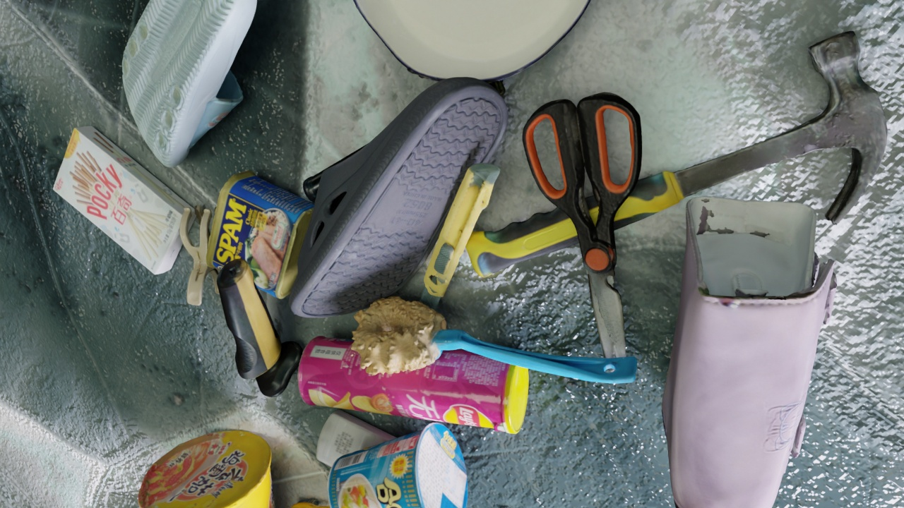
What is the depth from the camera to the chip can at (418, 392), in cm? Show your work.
Edges: (299, 365), (527, 398)
Actual size parallel to the image plane ≈ 21.8 cm
Size in the image = √((527 − 299)² + (398 − 365)²) = 230 px
Focal length ≈ 650 px
Depth = focal length × actual size ÷ size in the image = 650 × 21.8 ÷ 230 = 61.6 cm
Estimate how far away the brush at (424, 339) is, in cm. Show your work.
Edges: (351, 348), (633, 357)
Actual size parallel to the image plane ≈ 24.1 cm
Size in the image = √((633 − 351)² + (357 − 348)²) = 282 px
Depth = focal length × actual size ÷ size in the image = 650 × 24.1 ÷ 282 = 55.5 cm
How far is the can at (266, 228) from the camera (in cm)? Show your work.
Edges: (215, 211), (299, 250)
Actual size parallel to the image plane ≈ 9.0 cm
Size in the image = √((299 − 215)² + (250 − 211)²) = 93 px
Depth = focal length × actual size ÷ size in the image = 650 × 9.0 ÷ 93 = 62.9 cm
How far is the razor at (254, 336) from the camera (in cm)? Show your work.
Edges: (217, 278), (287, 386)
Actual size parallel to the image plane ≈ 12.6 cm
Size in the image = √((287 − 217)² + (386 − 278)²) = 129 px
Depth = focal length × actual size ÷ size in the image = 650 × 12.6 ÷ 129 = 63.5 cm
